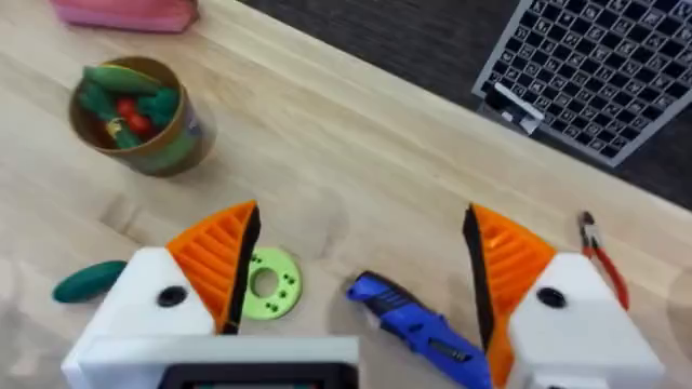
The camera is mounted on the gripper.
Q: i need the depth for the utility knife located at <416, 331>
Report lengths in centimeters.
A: About 45.5 centimeters.
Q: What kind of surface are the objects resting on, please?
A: A light wooden tabletop
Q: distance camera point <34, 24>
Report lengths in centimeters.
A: Close to 64.6 centimeters.
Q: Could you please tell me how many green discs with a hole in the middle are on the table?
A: Just one
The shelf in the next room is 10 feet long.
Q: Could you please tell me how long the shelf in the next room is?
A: 10 feet
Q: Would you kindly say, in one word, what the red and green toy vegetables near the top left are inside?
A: Pot
